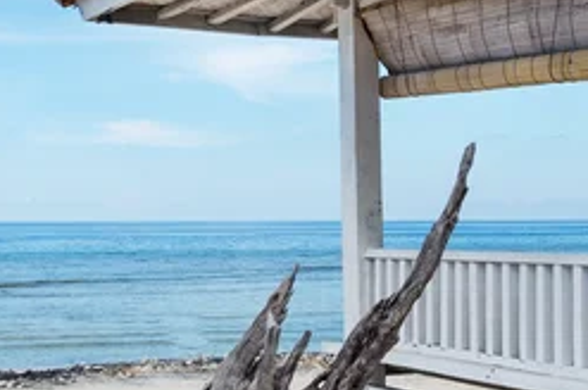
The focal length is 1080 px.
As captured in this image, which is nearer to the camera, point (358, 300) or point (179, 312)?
point (358, 300)

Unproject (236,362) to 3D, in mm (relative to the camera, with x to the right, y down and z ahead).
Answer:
(-143, 416, 2671)

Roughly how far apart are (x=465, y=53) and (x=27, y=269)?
37.9 meters

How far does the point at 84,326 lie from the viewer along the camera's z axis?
76.0 ft

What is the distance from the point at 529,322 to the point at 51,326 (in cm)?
1902

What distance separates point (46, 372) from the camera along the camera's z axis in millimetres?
13269

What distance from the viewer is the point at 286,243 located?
66529mm

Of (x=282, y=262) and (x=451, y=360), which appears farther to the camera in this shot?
(x=282, y=262)

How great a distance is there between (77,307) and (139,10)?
2043 centimetres

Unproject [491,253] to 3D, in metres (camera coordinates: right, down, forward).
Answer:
(1.00, 0.30, 5.62)

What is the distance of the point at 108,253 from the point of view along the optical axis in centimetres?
5378

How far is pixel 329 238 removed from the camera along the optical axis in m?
77.2

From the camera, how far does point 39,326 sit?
75.7ft

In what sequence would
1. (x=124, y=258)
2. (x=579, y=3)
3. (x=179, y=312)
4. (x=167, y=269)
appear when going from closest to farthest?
(x=579, y=3), (x=179, y=312), (x=167, y=269), (x=124, y=258)

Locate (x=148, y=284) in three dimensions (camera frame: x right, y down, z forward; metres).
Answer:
(-4.78, 2.94, 35.20)

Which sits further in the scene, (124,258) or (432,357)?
(124,258)

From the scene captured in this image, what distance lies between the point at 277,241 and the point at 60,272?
100ft

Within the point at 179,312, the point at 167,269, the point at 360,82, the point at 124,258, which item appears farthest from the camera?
the point at 124,258

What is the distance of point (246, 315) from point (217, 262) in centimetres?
2069

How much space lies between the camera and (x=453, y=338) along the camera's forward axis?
5846 millimetres

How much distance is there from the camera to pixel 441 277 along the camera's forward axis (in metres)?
5.88

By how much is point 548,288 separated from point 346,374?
2737 millimetres

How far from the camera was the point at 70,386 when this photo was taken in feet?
39.5
